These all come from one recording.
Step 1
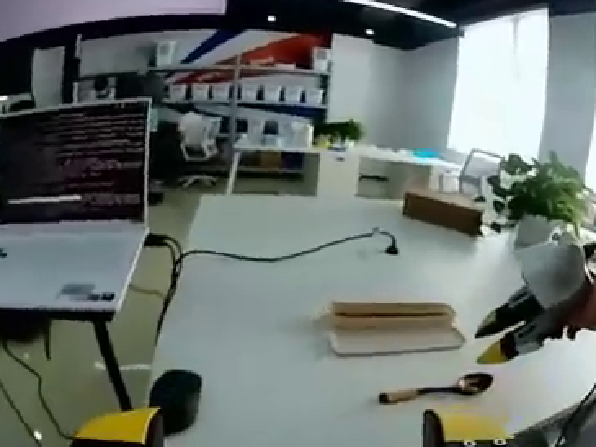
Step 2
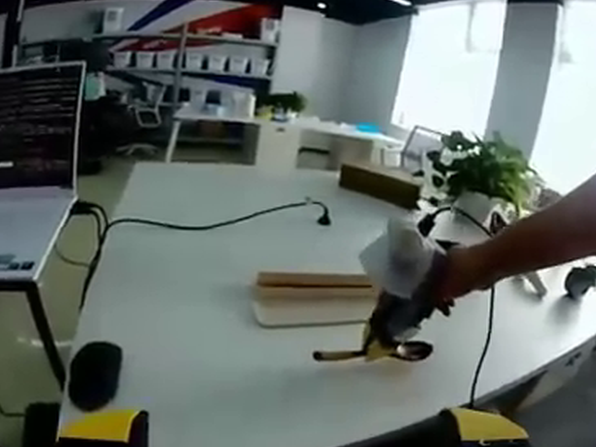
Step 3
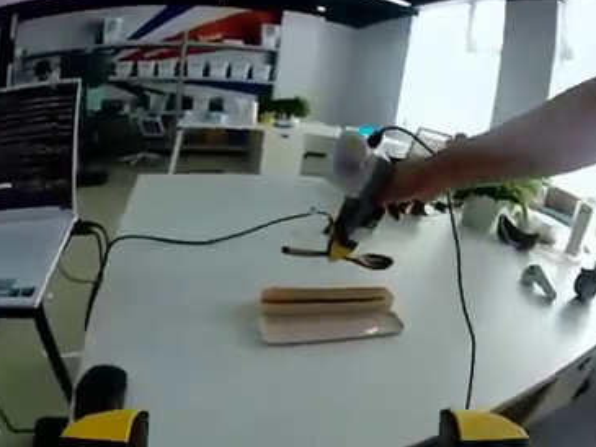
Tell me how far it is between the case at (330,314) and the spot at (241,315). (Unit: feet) Roughly 0.5 feet.
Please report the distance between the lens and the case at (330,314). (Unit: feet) Roughly 1.9 feet.
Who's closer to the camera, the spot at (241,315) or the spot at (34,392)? The spot at (241,315).
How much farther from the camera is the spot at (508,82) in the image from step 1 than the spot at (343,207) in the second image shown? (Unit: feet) 7.3 feet.
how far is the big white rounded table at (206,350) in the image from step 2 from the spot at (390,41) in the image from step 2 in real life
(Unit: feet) Roughly 17.8 feet.
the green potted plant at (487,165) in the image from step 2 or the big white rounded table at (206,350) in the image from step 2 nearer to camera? The big white rounded table.
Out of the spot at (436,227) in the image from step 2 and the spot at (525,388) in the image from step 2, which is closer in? The spot at (525,388) in the image from step 2.
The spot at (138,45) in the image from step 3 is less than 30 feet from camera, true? Yes.
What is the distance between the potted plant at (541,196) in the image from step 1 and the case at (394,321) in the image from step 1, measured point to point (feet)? Roughly 2.8 feet.
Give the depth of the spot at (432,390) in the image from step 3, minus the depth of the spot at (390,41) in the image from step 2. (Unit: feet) -14.0 feet.
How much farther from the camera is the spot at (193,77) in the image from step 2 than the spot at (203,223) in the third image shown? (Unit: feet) 11.9 feet.
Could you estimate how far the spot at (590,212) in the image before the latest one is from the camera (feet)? Roughly 0.8 feet.
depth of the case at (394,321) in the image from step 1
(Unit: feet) Roughly 1.9 feet.
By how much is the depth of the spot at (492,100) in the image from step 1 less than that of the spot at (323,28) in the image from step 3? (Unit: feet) 4.8 feet.
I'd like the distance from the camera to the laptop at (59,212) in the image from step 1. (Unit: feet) Roughly 1.8 feet.
